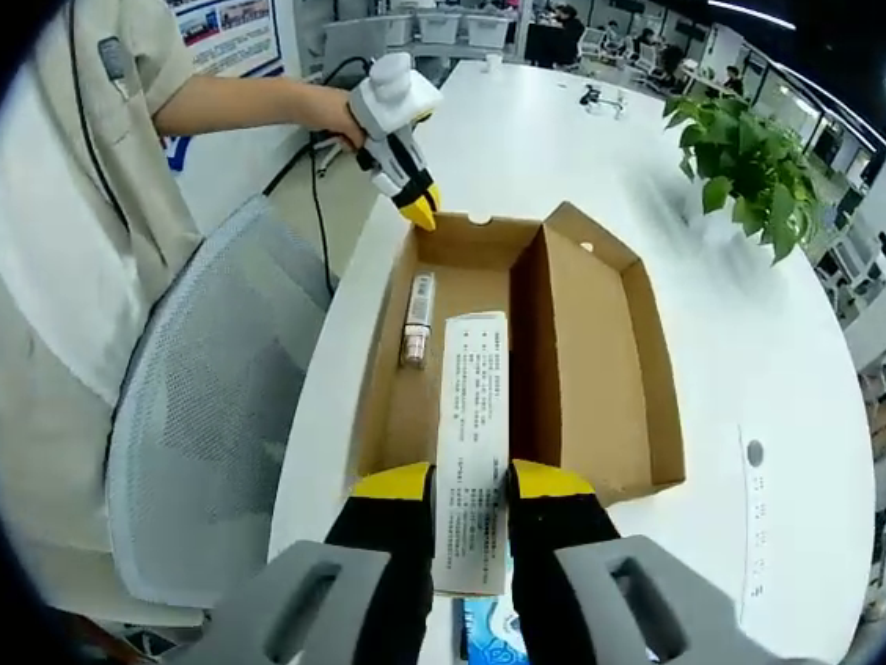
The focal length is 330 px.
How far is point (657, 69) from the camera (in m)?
3.535
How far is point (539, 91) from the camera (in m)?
0.955
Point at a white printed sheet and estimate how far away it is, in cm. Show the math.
Location: (473, 436)
Edges: (435, 454), (508, 454)
Size in pixels = 508 - 435 = 73 px
Physical size ~ 2.7 cm
Depth = focal length * physical size / size in pixels = 330 * 2.7 / 73 = 12.2 cm
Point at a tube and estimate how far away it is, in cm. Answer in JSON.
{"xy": [418, 318], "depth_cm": 36.0}
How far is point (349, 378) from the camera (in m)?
0.347
